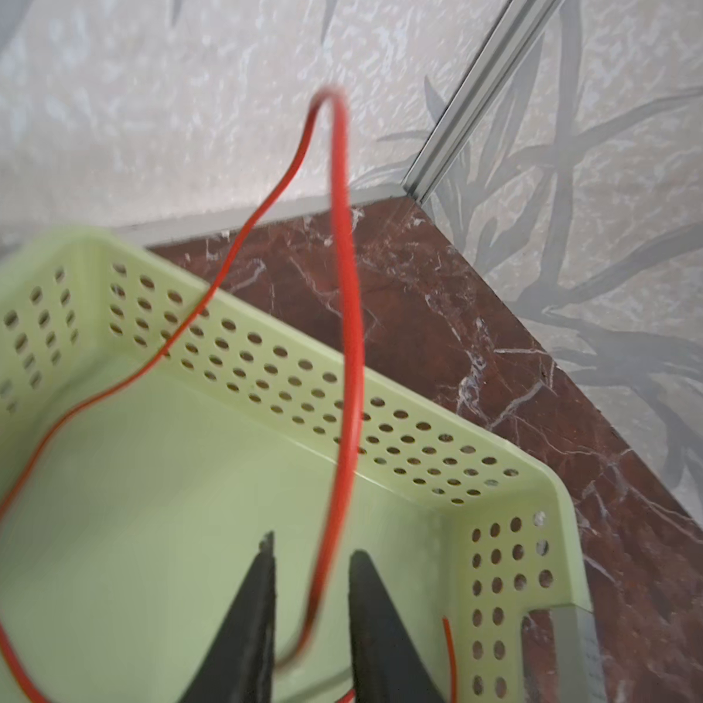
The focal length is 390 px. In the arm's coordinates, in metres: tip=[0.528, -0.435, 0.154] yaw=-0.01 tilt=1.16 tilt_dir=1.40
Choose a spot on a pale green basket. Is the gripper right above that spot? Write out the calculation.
Pale green basket: pixel (191, 464)
Going straight down, the gripper lands at: (212, 632)
Error right in the picture ~ -0.023 m
Error up in the picture ~ 0.074 m
Picture right, in the arm's axes = (cos(yaw), sin(yaw)) = (cos(-0.01), sin(-0.01)) = (1.000, -0.010)
Picture up, in the arm's axes = (-sin(yaw), cos(yaw)) = (0.010, 1.000)
Move = error right * picture right + error up * picture up = -0.023 * (1.000, -0.010) + 0.074 * (0.010, 1.000) = (-0.022, 0.074) m
Target = tip + move = (0.528, -0.435) + (-0.022, 0.074) = (0.506, -0.361) m
Length of the move = sqrt((-0.022)**2 + 0.074**2) = 0.077 m
Lined up (within 0.02 m)? 0.077 >= 0.02, so no
